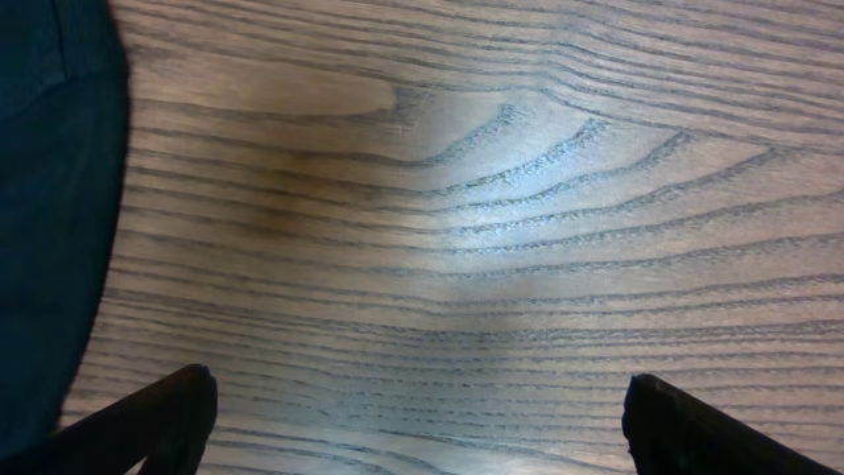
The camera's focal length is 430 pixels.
(1) Is the black fabric located at column 62, row 58 on the gripper's right or left side?
Solution: left
(2) How far away along the pointing direction is the black fabric located at column 62, row 58 from the gripper fingertips (inches)?
Solution: 2.8
